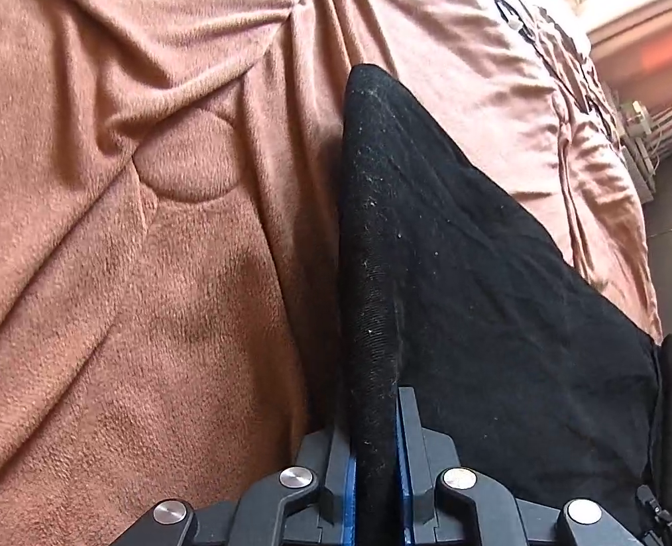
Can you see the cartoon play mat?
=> No.
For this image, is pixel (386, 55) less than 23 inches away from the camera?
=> Yes.
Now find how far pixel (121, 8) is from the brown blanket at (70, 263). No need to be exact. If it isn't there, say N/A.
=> They're about 5 inches apart.
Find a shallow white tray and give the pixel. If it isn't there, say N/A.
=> N/A
